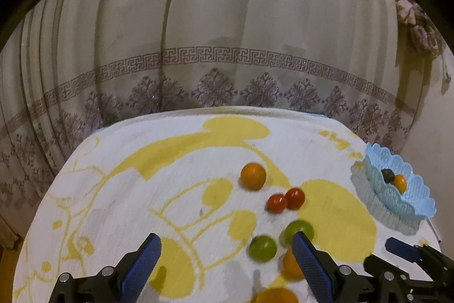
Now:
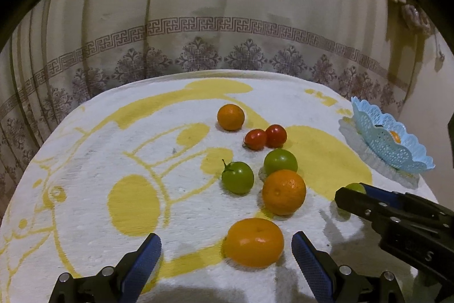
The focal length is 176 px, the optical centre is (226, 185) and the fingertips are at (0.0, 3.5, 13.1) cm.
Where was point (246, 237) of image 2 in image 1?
[269, 302]
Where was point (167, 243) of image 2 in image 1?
out of view
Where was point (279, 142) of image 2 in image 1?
[298, 205]
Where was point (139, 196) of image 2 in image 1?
[173, 259]
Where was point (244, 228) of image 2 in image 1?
[269, 297]
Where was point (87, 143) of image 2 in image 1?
[108, 190]
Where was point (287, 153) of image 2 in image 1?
[306, 223]
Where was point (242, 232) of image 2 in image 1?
[266, 298]
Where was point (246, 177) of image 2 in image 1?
[270, 249]
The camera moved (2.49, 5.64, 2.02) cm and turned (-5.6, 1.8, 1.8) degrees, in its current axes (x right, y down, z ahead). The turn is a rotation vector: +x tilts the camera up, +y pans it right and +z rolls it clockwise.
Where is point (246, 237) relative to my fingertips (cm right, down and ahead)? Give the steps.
Same point in image 1: (269, 302)
Lens distortion: too large to triangulate
Estimated depth ≈ 11.3 cm
Right of the camera ≈ 1.3 cm
Down from the camera ≈ 3.5 cm
From the fingertips = (right, down, depth) - fingertips = (1.3, 3.5, 11.3) - (0.0, 3.5, 13.1) = (1.3, 0.0, -1.8) cm
Between the fingers? yes
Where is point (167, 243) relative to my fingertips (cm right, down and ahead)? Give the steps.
Same point in image 1: out of view, so can't triangulate
Estimated depth ≈ 13.3 cm
Right of the camera ≈ -4.8 cm
Down from the camera ≈ 4.8 cm
From the fingertips = (right, down, depth) - fingertips = (-4.8, 4.8, 13.3) - (0.0, 3.5, 13.1) = (-4.8, 1.3, 0.2) cm
Between the fingers? maybe
